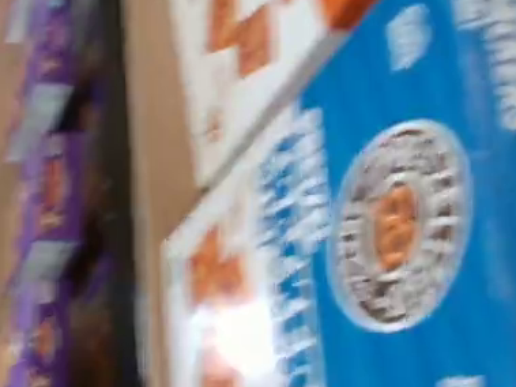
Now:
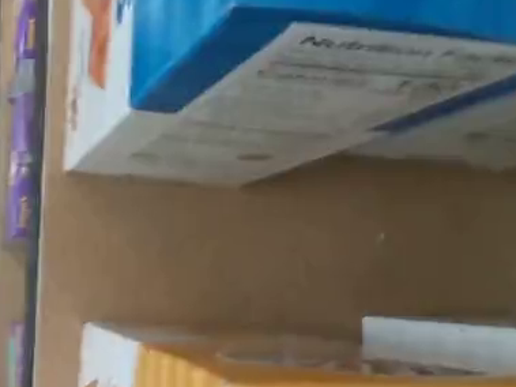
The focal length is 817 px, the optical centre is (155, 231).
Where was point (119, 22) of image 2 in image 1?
out of view
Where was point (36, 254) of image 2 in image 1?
out of view
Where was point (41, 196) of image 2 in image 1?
out of view
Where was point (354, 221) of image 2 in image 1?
out of view
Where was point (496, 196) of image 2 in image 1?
out of view
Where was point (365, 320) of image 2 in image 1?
out of view
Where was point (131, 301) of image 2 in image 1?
out of view
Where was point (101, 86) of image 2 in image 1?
out of view
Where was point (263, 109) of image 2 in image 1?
out of view
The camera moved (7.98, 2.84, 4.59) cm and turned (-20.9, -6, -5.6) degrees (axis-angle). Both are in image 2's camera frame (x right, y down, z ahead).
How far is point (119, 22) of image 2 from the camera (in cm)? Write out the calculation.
Same point in image 1: out of view, so can't triangulate
Depth by eye ≈ 21.6 cm
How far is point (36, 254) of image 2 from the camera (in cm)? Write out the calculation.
Same point in image 1: out of view, so can't triangulate
Depth by eye ≈ 34.2 cm
